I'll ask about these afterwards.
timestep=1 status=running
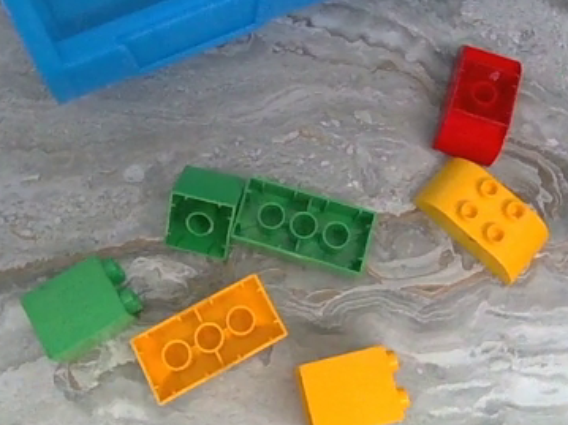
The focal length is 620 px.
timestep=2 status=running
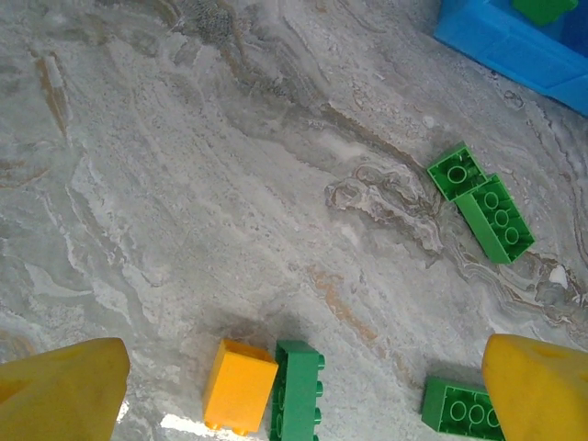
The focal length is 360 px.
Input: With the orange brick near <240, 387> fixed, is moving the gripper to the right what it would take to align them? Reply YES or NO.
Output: NO
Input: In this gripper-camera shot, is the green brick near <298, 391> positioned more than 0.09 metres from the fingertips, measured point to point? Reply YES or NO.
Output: YES
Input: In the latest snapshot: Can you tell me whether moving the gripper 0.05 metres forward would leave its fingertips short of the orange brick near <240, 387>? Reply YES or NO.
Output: YES
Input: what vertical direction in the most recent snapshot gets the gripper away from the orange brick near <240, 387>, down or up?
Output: up
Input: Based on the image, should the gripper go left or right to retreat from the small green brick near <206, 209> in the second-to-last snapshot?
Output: right
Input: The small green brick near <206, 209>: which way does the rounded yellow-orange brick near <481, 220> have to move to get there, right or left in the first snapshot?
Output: left
